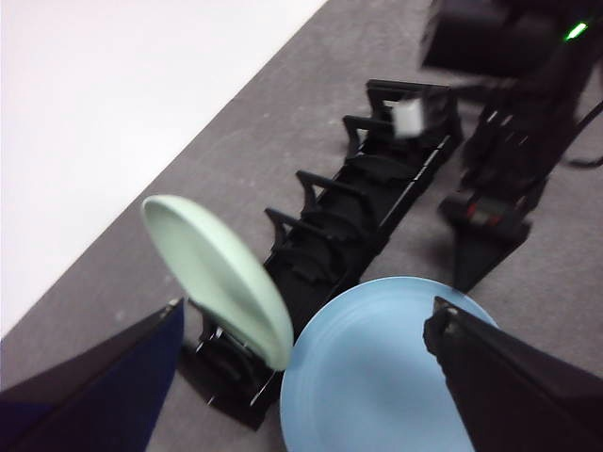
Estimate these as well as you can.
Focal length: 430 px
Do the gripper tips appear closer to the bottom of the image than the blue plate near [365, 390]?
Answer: no
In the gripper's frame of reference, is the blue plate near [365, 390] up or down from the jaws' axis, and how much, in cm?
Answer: down: 20.6 cm
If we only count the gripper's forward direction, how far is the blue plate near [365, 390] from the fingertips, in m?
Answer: 0.200 m
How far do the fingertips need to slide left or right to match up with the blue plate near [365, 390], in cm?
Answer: right: 5.2 cm
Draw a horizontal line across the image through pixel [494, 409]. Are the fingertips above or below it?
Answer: above
